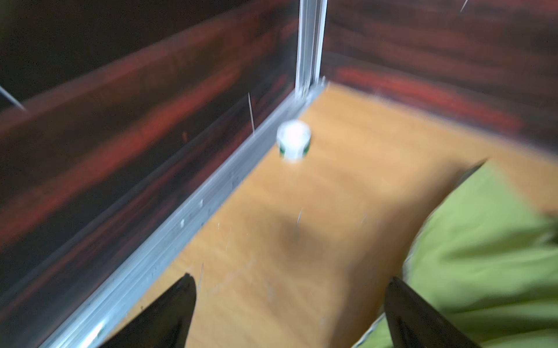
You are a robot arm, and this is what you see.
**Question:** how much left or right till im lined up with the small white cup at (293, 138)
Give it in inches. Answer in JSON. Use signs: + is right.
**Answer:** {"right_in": 0.5}

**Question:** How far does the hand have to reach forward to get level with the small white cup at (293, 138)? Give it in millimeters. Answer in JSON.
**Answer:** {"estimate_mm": 228}

